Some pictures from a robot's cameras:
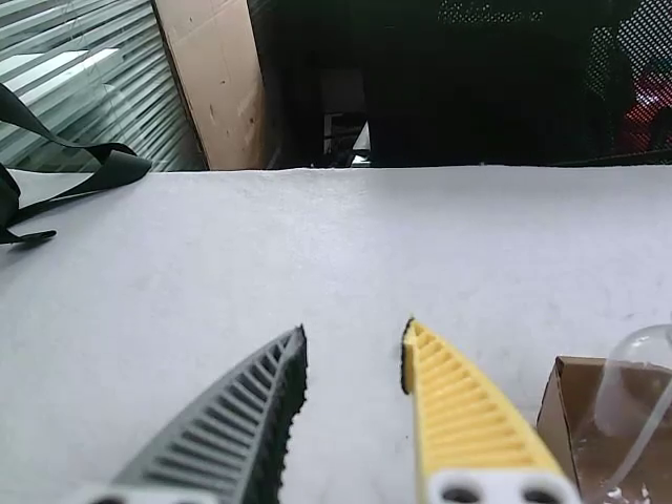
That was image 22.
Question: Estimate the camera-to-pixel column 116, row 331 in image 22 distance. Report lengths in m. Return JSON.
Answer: {"estimate_m": 0.318}

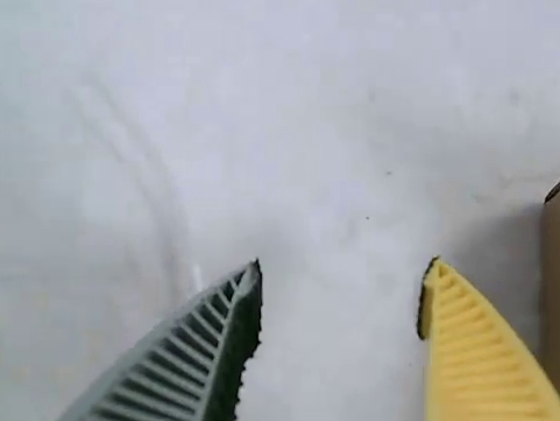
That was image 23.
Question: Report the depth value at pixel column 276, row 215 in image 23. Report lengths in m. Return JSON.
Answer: {"estimate_m": 0.195}

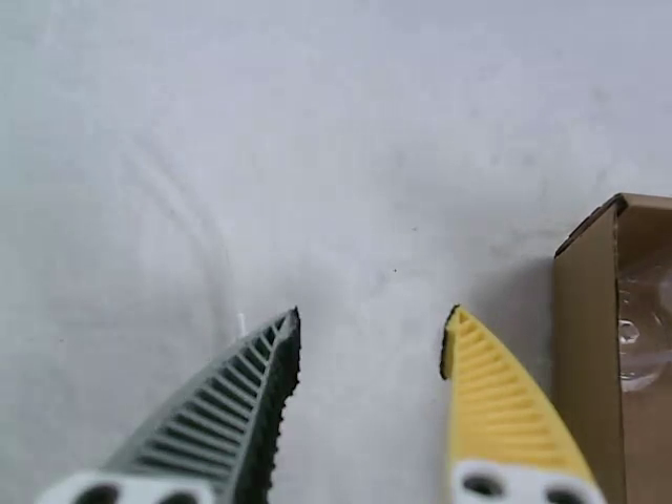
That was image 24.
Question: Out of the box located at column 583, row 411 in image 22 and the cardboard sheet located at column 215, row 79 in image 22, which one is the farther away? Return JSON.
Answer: {"estimate": "cardboard sheet"}

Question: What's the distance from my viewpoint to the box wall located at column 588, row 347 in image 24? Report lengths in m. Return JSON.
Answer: {"estimate_m": 0.155}

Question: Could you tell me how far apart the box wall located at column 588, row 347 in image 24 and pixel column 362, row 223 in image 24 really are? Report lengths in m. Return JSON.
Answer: {"estimate_m": 0.100}

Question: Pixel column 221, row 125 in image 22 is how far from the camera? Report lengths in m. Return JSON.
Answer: {"estimate_m": 1.048}

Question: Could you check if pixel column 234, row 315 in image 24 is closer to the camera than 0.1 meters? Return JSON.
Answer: {"estimate": false}

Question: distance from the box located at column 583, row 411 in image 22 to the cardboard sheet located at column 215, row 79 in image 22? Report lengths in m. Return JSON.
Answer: {"estimate_m": 1.005}

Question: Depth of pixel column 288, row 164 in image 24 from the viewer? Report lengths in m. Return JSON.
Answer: {"estimate_m": 0.222}

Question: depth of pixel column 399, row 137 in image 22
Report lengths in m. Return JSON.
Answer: {"estimate_m": 0.581}

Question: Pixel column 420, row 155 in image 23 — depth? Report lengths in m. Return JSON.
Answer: {"estimate_m": 0.201}

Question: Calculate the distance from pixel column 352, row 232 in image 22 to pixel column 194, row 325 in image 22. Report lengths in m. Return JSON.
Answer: {"estimate_m": 0.142}

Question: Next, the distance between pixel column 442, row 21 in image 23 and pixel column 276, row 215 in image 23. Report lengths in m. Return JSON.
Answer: {"estimate_m": 0.116}

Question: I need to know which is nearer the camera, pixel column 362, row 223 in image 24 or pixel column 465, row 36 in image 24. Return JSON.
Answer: {"estimate": "pixel column 362, row 223 in image 24"}

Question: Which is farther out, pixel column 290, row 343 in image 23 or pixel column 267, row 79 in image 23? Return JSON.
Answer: {"estimate": "pixel column 267, row 79 in image 23"}

